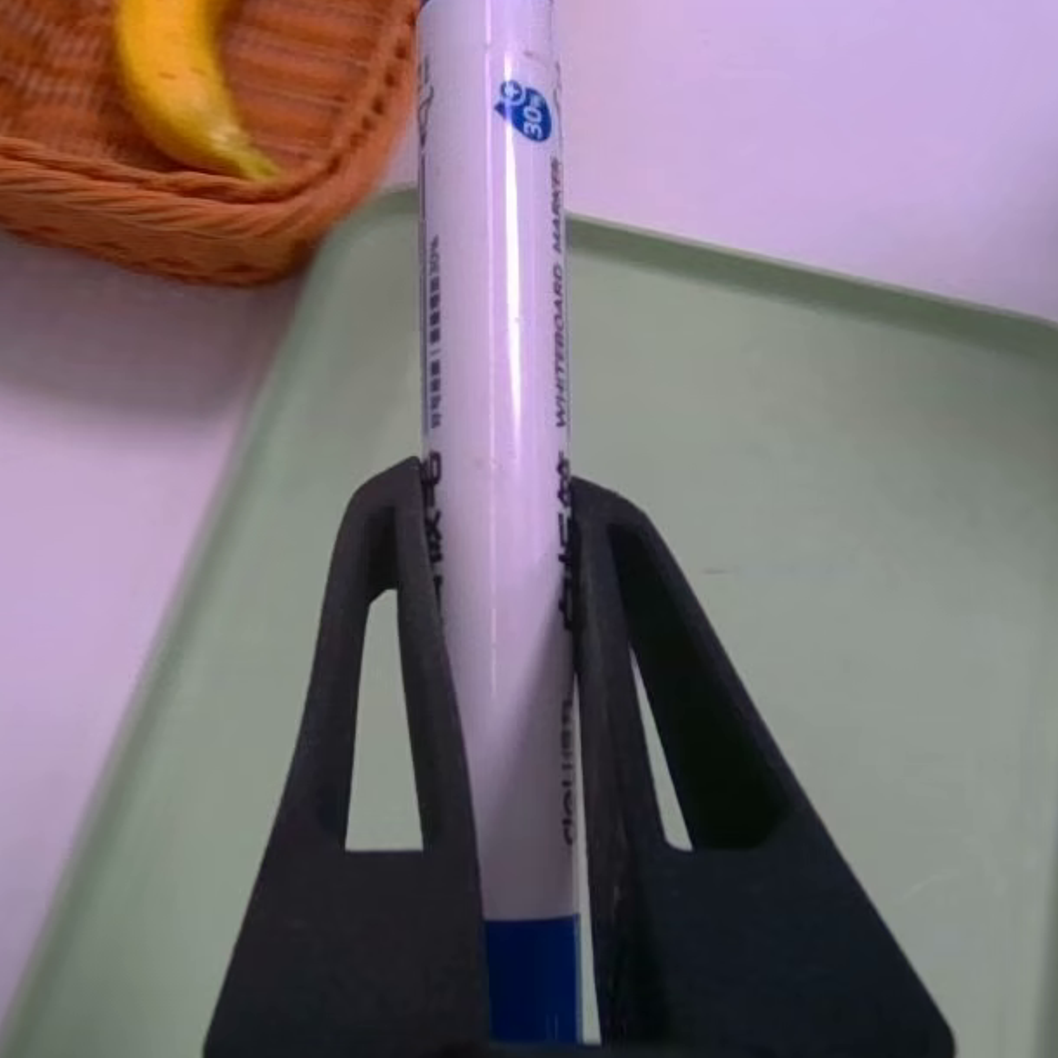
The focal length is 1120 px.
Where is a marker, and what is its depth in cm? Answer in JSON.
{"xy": [495, 311], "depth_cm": 10.9}
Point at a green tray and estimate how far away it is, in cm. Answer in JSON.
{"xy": [864, 437], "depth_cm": 35.8}
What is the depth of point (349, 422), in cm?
37.0
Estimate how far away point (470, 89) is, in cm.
11.3
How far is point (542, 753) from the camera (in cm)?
10.2
